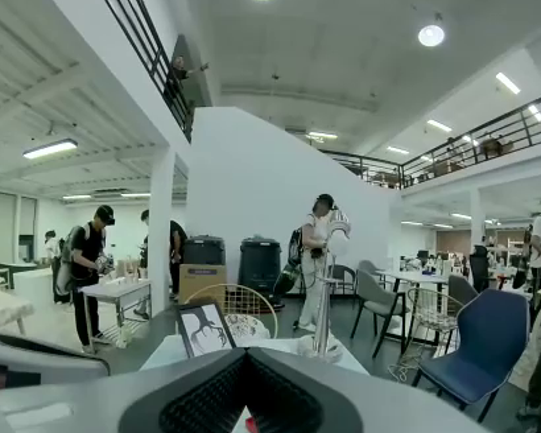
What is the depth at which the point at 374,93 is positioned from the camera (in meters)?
4.551

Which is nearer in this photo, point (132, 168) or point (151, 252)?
point (151, 252)

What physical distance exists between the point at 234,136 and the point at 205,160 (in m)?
0.672

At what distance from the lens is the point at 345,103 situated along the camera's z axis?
5.111 meters

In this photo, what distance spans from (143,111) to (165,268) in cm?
195.7

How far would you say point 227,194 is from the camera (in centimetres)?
331.1

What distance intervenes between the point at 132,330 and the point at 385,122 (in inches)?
264.24

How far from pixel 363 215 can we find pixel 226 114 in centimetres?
315.0

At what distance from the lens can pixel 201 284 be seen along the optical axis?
2331 mm

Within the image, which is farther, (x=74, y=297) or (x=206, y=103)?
(x=206, y=103)

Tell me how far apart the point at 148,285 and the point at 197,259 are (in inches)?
29.39

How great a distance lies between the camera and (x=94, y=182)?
13.320 ft

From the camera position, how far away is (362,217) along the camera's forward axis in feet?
11.797

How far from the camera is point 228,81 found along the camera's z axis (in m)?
4.626

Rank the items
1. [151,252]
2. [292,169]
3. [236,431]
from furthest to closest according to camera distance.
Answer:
1. [292,169]
2. [151,252]
3. [236,431]

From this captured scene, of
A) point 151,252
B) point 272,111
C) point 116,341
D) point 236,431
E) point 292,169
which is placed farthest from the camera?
point 272,111

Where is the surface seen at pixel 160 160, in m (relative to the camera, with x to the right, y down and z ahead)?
(-1.542, -0.846, 2.613)

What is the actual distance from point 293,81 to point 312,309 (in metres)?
5.067

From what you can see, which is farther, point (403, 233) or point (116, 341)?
point (403, 233)

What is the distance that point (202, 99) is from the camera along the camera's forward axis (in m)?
4.355

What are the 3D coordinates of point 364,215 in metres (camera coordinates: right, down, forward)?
(1.756, -0.048, 3.611)

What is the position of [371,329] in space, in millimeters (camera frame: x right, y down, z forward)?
(1251, 1305, 2044)

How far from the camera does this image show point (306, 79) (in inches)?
178.19
